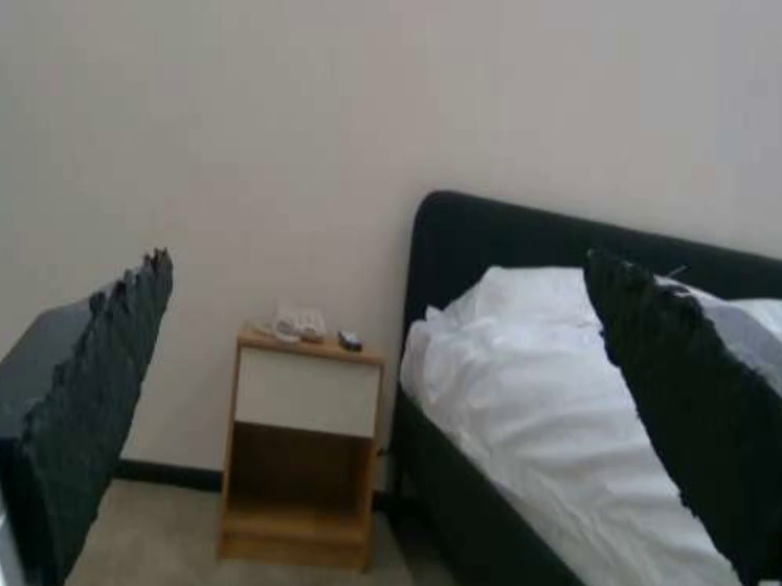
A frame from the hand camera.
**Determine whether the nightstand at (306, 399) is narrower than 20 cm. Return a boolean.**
false

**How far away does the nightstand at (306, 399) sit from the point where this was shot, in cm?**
133.9 cm

